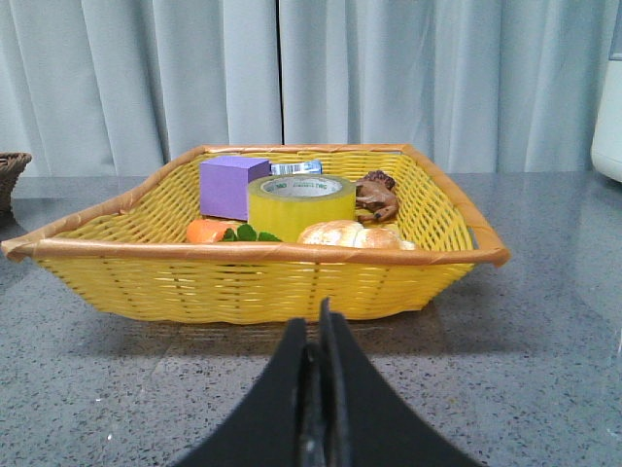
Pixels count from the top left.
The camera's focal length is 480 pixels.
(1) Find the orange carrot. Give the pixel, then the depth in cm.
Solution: (208, 230), 38.1 centimetres
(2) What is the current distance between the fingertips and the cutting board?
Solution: I don't see the cutting board anywhere in the frame.
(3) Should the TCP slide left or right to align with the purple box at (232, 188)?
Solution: Left.
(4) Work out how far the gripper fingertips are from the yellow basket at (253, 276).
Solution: Roughly 16.4 centimetres.
